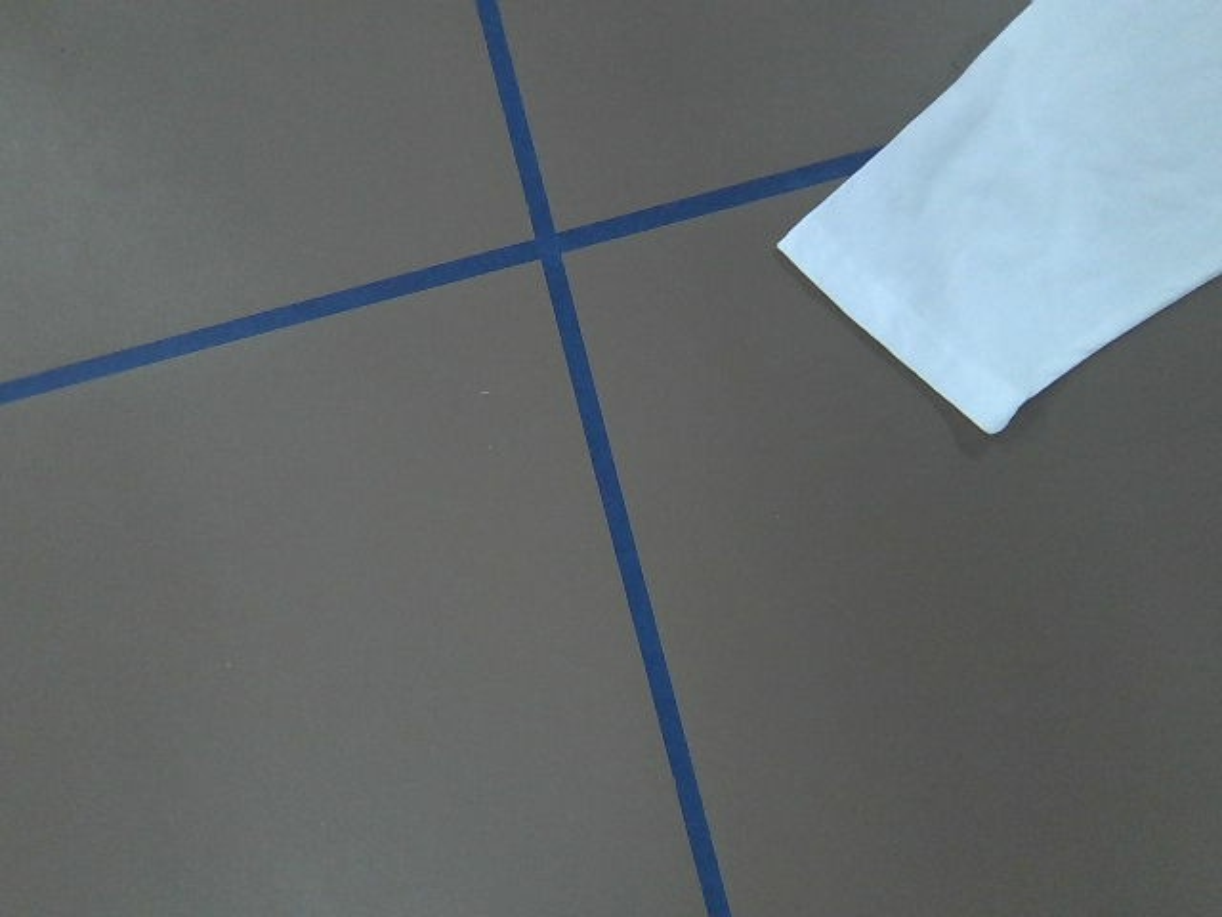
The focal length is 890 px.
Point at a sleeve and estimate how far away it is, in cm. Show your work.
Position in the image: (1041, 211)
Endpoints: (958, 80), (1168, 302)
Apparent size = √((1168 − 958)² + (302 − 80)²) = 306 px
Actual size ≈ 13.9 cm
Depth = focal length × actual size / apparent size = 890 × 13.9 / 306 = 40.4 cm
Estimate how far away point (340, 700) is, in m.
0.41
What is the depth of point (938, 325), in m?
0.41
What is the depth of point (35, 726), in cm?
41.6
